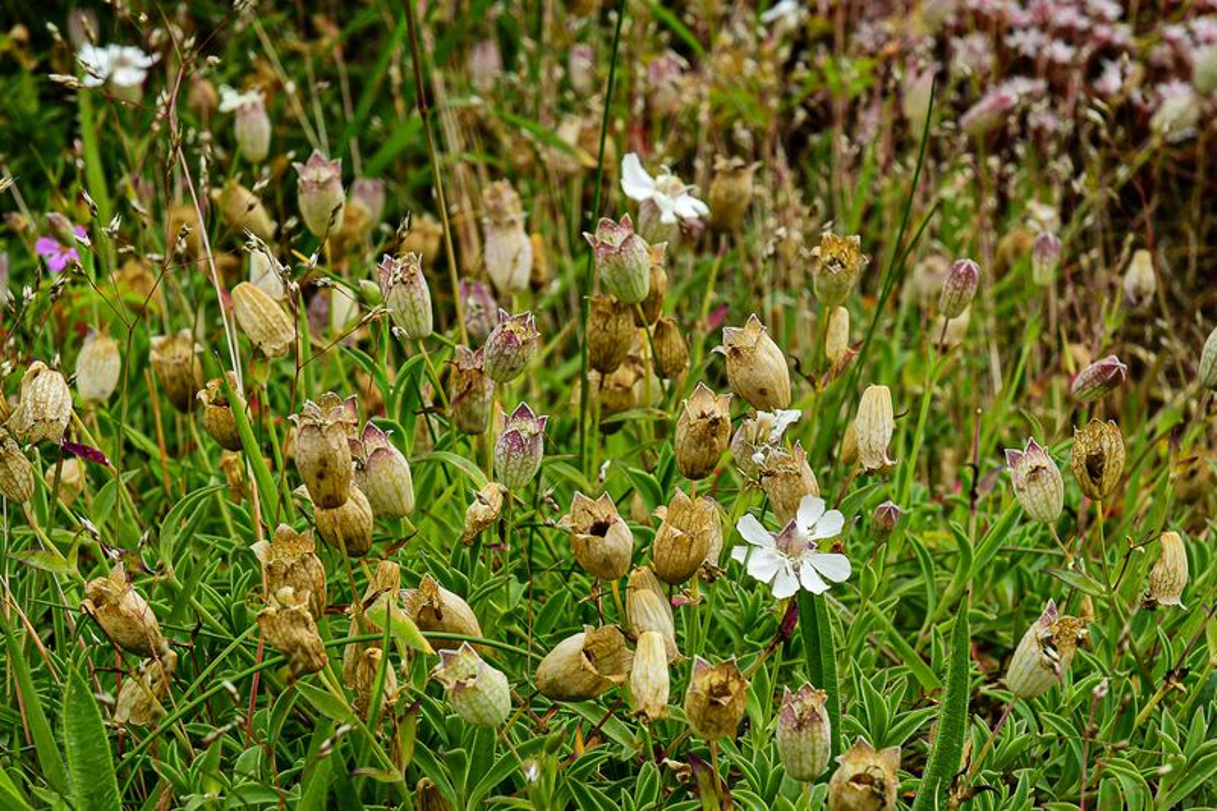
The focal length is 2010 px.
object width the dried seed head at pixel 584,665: 0.01 meters
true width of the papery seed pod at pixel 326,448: 0.01 meters
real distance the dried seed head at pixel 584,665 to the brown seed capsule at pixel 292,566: 0.05 meters
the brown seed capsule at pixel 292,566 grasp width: 0.01 meters
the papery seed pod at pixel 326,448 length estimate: 0.02 meters
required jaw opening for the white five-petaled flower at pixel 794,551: 0.02 meters
